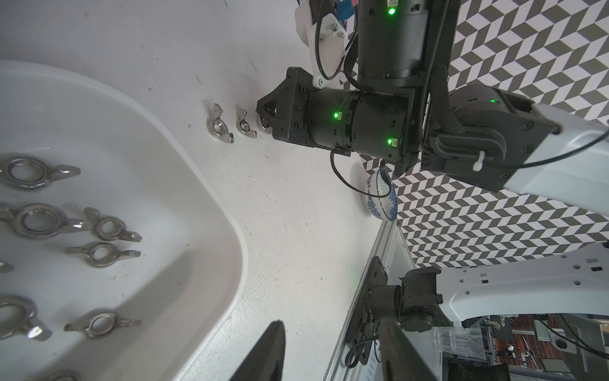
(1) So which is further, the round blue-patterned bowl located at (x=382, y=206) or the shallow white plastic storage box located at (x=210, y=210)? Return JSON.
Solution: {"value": "round blue-patterned bowl"}
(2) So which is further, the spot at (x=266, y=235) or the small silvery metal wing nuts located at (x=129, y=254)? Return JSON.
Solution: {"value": "spot at (x=266, y=235)"}
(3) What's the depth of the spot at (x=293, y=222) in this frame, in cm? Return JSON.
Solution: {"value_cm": 30.4}
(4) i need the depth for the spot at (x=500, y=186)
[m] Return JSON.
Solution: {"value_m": 0.182}
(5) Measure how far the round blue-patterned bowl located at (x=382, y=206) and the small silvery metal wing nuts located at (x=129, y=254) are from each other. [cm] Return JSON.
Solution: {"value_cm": 40.0}
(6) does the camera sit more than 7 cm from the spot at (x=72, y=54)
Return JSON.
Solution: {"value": true}
